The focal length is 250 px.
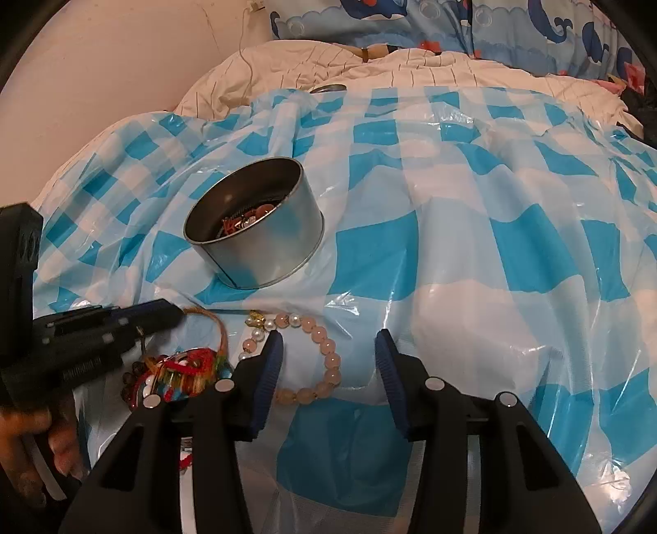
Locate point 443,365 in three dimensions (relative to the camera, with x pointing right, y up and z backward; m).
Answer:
(0.051, -0.040, -0.100)

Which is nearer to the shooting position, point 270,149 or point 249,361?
point 249,361

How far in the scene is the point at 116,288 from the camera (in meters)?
0.222

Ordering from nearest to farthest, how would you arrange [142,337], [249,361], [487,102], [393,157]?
[249,361]
[142,337]
[393,157]
[487,102]

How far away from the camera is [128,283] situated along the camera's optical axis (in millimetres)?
219

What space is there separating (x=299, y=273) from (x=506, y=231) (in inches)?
5.45

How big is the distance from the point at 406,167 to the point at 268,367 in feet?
0.559

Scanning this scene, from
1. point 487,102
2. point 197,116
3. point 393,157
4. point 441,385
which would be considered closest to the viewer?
point 441,385

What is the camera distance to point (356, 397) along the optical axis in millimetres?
110

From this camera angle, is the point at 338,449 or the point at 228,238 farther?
the point at 228,238

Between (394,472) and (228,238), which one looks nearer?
(394,472)

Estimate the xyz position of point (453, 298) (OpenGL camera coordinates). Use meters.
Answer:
(0.060, -0.011, -0.111)

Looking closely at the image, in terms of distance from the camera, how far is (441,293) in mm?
114

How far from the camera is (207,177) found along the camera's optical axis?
0.909 ft

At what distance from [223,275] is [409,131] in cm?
26.9

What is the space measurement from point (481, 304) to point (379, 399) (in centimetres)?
6.7

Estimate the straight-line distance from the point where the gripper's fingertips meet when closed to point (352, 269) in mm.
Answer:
48

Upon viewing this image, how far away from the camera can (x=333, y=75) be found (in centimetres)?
61.7

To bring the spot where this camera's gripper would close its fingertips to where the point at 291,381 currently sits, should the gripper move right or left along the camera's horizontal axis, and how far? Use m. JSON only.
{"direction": "left", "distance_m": 0.021}

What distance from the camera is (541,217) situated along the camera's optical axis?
11.0cm

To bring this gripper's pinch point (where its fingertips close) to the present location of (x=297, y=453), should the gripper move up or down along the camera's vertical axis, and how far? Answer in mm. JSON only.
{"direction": "down", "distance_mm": 43}

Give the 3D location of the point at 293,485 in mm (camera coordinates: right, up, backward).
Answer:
(-16, -91, -81)

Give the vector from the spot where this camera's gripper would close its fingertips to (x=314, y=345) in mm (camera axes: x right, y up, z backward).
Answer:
(-9, -1, -2)

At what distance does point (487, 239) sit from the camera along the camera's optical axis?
0.395ft

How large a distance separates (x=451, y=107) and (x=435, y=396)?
0.373 meters

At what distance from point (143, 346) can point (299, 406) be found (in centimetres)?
13.5

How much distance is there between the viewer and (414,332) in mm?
113
